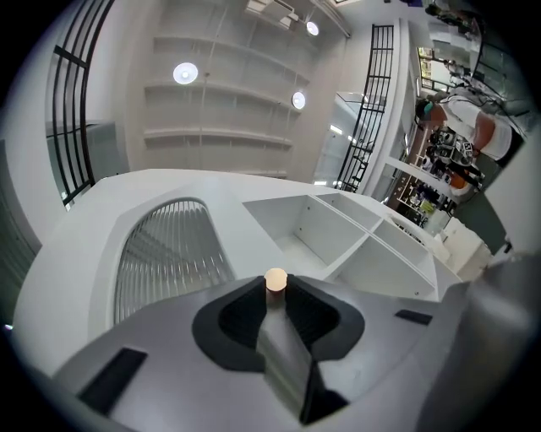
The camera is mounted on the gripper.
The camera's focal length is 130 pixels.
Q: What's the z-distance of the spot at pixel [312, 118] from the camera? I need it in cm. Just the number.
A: 421.5
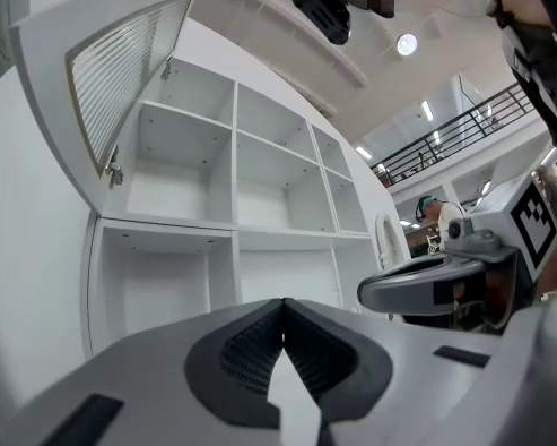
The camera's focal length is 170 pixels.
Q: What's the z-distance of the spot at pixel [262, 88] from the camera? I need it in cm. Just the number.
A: 118.2
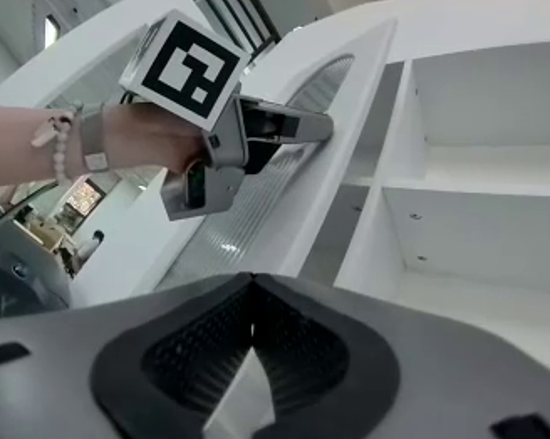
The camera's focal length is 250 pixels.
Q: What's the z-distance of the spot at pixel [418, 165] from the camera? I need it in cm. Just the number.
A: 46.4
